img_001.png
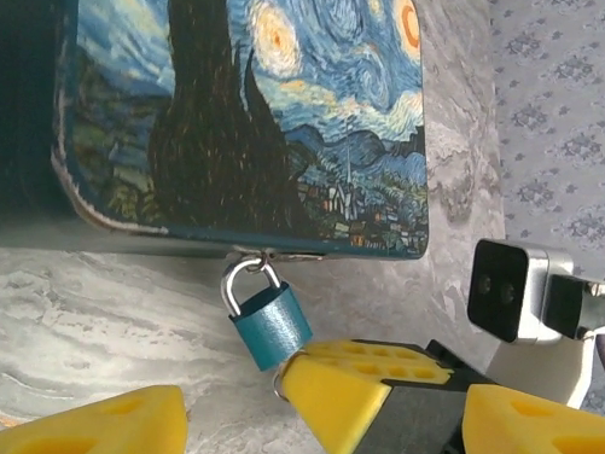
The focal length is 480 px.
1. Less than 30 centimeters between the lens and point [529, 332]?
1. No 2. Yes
2.
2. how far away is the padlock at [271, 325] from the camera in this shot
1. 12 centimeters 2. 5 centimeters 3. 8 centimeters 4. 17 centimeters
4.
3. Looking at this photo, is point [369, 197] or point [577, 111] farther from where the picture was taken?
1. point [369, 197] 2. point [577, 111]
2.
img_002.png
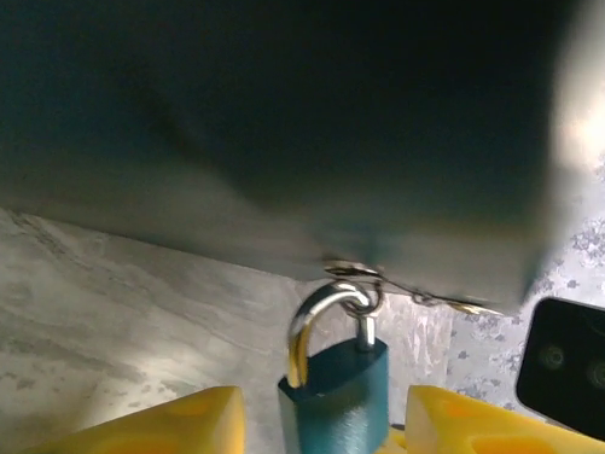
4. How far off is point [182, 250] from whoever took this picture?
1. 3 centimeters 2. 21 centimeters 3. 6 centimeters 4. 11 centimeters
4.
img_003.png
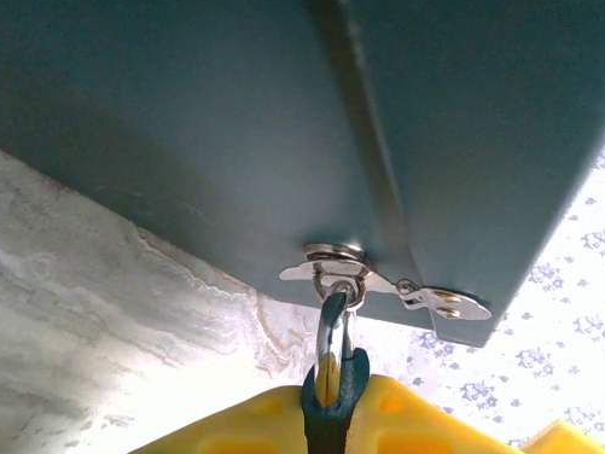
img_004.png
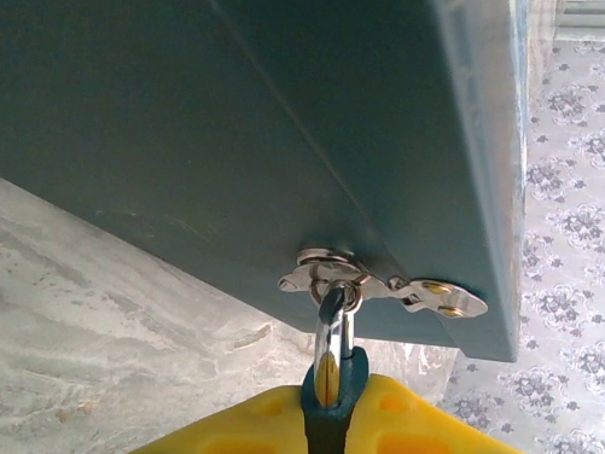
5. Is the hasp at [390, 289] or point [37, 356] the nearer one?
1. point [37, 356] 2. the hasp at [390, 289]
2.
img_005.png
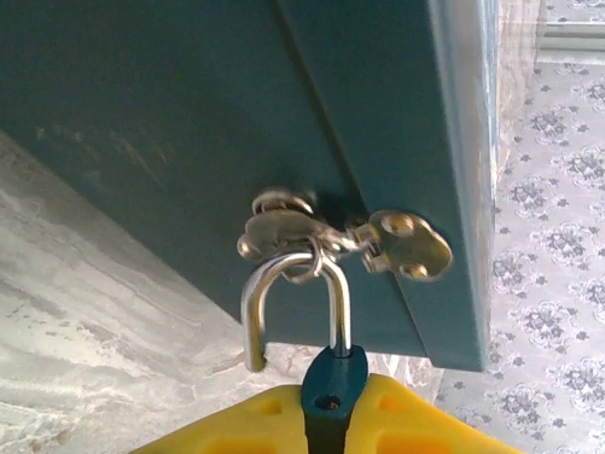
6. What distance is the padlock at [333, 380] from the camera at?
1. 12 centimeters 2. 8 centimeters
2.
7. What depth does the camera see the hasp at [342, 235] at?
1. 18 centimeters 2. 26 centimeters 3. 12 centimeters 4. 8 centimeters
4.
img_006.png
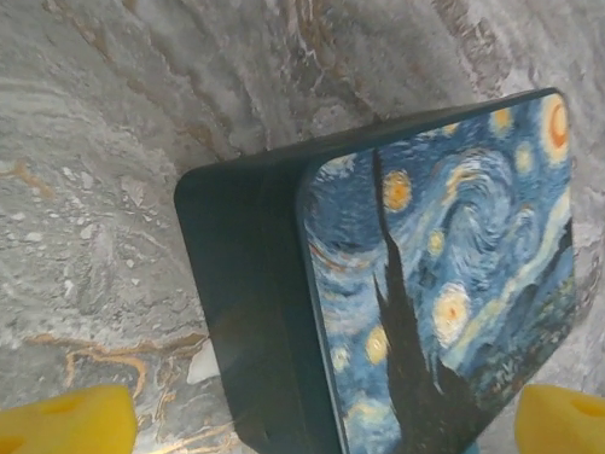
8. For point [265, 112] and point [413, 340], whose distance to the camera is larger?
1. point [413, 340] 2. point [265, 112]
2.
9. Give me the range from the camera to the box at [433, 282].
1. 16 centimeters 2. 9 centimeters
1.
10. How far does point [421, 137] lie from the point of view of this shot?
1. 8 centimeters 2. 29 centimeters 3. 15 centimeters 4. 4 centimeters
3.
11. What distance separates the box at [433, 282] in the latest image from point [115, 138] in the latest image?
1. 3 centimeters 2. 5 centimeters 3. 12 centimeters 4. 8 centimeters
3.
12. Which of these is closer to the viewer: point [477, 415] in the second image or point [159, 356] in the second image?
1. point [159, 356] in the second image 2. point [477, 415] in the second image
2.
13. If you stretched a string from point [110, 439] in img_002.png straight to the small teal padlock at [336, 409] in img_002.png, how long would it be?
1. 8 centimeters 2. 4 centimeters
2.
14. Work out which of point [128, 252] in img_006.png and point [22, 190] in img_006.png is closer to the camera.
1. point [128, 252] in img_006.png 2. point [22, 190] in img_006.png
2.
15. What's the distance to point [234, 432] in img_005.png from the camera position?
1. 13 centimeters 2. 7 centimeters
2.
